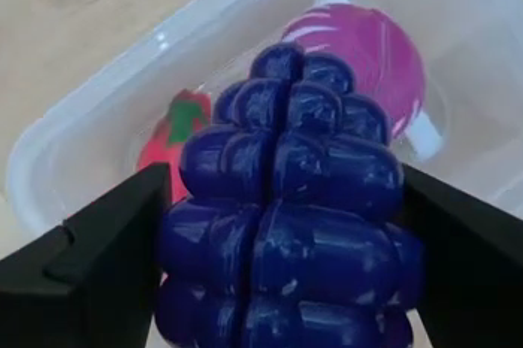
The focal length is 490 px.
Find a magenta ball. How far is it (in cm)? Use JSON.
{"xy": [342, 30], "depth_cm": 15.9}
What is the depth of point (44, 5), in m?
0.20
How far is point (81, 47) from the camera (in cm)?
20.3
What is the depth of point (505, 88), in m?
0.20
